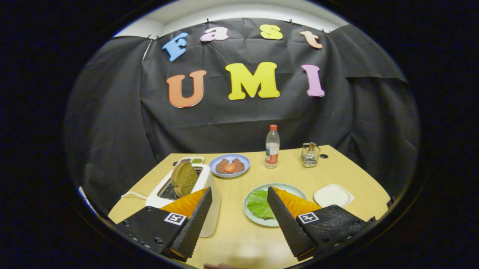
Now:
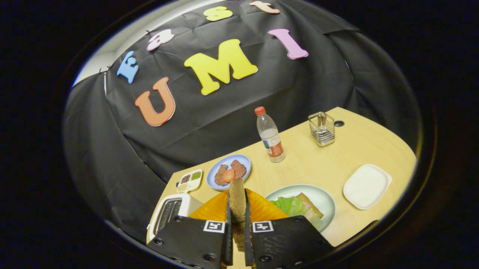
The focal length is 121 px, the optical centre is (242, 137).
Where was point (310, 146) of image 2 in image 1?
[297, 165]
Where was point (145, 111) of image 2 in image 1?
[172, 90]
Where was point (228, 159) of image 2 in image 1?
[231, 156]
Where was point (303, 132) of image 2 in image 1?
[295, 155]
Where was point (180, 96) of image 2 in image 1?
[210, 92]
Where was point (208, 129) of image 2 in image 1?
[219, 128]
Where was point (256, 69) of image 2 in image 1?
[278, 95]
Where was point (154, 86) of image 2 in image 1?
[191, 74]
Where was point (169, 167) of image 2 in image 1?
[168, 147]
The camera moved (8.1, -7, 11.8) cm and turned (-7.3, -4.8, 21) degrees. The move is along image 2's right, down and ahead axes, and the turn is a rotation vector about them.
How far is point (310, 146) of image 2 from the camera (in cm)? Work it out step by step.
Same point in image 1: (297, 165)
Lens distortion: too large to triangulate
Depth by eye ≈ 43.0 cm
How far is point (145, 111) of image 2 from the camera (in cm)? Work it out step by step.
Same point in image 1: (172, 90)
Lens distortion: too large to triangulate
Depth by eye ≈ 58.4 cm
